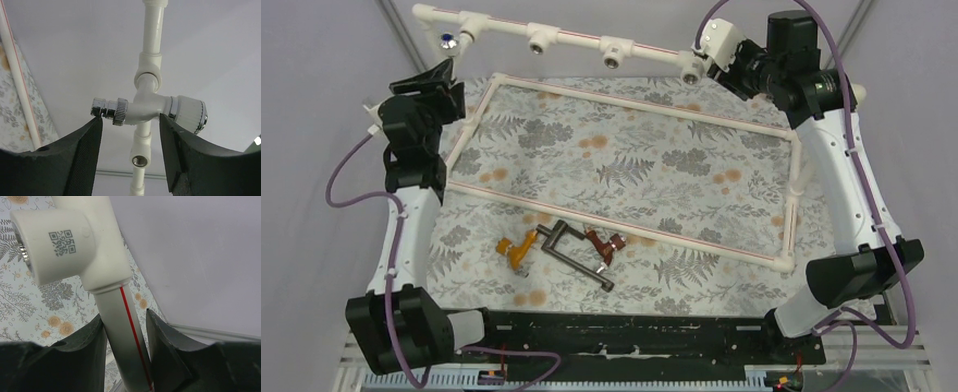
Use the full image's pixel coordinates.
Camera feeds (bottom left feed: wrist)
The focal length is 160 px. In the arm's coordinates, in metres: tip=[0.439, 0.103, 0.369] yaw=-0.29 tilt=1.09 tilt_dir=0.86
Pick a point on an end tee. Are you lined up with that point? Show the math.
End tee: at (60, 241)
Going straight down, the gripper lands at: (46, 308)
Error right in the image ≈ -0.072 m (as if seen from straight overhead; perspective puts the point's pixel right of the landing spot)
Error up in the image ≈ 0.038 m
Image right, in the arm's axes = (cos(yaw), sin(yaw)) = (cos(-0.29), sin(-0.29)) = (0.958, -0.286)
Image up, in the arm's axes = (-sin(yaw), cos(yaw)) = (0.286, 0.958)
Move = error right · image right + error up · image up = -0.072 · (0.958, -0.286) + 0.038 · (0.286, 0.958) = (-0.058, 0.057) m
Target = tip + move = (0.439, 0.103) + (-0.058, 0.057) = (0.381, 0.160) m
Distance to move = √((-0.058)² + 0.057²) = 0.081 m
Lined up (within 0.02 m)? 0.081 ≥ 0.02, so no
